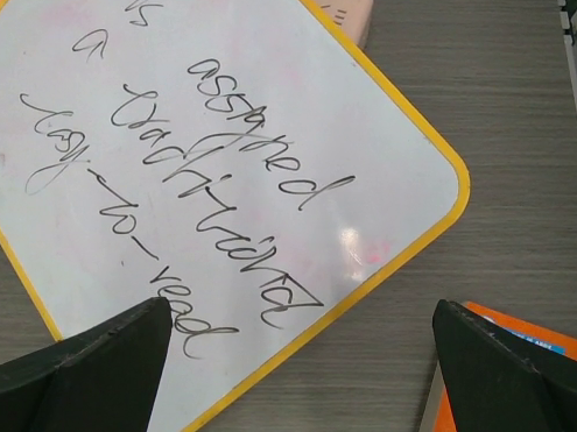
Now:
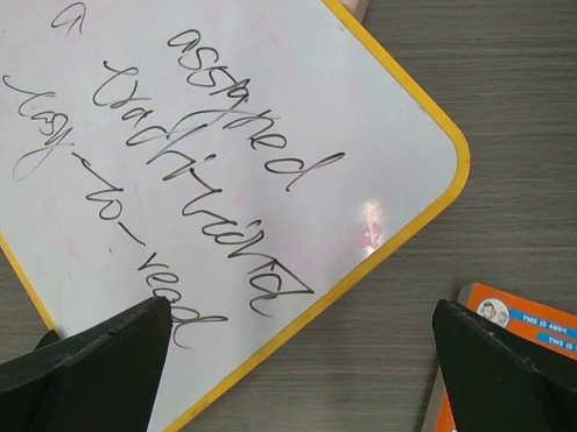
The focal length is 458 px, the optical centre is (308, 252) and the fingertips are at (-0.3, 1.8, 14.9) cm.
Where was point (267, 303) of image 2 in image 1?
[278, 315]
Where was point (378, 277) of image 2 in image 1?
[375, 295]
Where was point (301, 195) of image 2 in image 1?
[313, 214]
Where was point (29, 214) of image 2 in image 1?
[40, 227]
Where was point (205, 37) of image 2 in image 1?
[224, 67]
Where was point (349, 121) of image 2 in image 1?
[360, 147]
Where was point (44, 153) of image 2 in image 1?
[59, 168]
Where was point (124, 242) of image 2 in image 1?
[136, 256]
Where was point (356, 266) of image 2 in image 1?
[364, 280]
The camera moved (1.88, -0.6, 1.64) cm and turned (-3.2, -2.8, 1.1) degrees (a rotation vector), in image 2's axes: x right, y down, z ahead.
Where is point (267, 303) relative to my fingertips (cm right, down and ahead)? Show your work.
Same point in image 1: (278, 315)
Lens distortion: small
Without the rotation = (278, 315) rotated by (3.2, 2.8, -1.1) degrees = (302, 289)
Parallax in x = 302 - 267 = 35 px
Pixels from centre = 302 - 308 = -6 px
Depth = (focal length × move right - pixels from centre × move ahead) / parallax = (458 × 1.88 - (-6) × 1.64) / 35 = (861.04 - (-9.84)) / 35 = 870.88 / 35 = 24.9 cm
Right of the camera = (x - centre x) × depth / focal length = (267 - 308) × 24.9 / 458 = -2.2 cm
Down from the camera = (y - centre y) × depth / focal length = (303 - 252) × 24.9 / 458 = 2.8 cm
From the fingertips = (right, down, depth) - fingertips = (-2.2, 2.8, 24.9) - (-0.3, 1.8, 14.9) = (-1.9, 1.0, 10.0) cm
Between the fingers? no
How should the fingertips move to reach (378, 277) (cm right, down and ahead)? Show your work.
Same point in image 1: (375, 295)
Lens distortion: small
Without the rotation = (375, 295) rotated by (3.2, 2.8, -1.1) degrees = (398, 268)
Parallax in x = 398 - 378 = 20 px
Pixels from centre = 398 - 308 = 90 px
Depth = (focal length × move right - pixels from centre × move ahead) / parallax = (458 × 1.88 - 90 × 1.64) / 20 = (861.04 - 147.6) / 20 = 713.44 / 20 = 35.7 cm
Right of the camera = (x - centre x) × depth / focal length = (378 - 308) × 35.7 / 458 = 5.5 cm
Down from the camera = (y - centre y) × depth / focal length = (277 - 252) × 35.7 / 458 = 1.9 cm
From the fingertips = (right, down, depth) - fingertips = (5.5, 1.9, 35.7) - (-0.3, 1.8, 14.9) = (5.8, 0.1, 20.8) cm
Between the fingers? no
